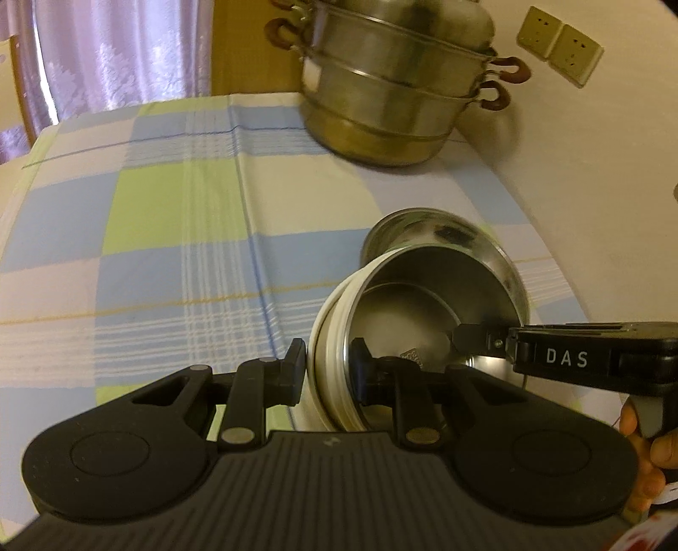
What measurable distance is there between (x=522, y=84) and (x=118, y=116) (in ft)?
2.42

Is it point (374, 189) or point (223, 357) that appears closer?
point (223, 357)

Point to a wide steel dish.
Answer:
[406, 224]

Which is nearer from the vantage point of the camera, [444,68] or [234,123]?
[444,68]

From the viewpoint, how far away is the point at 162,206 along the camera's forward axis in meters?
0.34

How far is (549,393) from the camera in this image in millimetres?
303

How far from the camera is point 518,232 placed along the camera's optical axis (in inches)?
17.91

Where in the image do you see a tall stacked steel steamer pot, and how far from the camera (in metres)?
[393,88], 0.341 metres

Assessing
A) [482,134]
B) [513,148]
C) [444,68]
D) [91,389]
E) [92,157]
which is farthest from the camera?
[482,134]

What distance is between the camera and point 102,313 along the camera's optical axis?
256 mm

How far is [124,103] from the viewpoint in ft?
3.59

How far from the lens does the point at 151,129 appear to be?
1.379ft

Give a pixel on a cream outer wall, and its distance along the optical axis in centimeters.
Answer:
[334,353], 12.8 centimeters

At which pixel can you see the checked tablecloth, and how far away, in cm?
(169, 211), 34.2 cm

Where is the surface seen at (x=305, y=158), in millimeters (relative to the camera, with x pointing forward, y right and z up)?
(440, -36, 161)

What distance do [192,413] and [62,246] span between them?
36.1cm

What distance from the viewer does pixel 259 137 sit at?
1.480ft

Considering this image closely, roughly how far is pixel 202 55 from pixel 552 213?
1396 millimetres

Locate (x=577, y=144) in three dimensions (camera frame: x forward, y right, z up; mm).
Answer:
(362, 395, 200)

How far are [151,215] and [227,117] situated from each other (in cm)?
24.0

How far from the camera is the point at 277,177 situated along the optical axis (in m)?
0.41
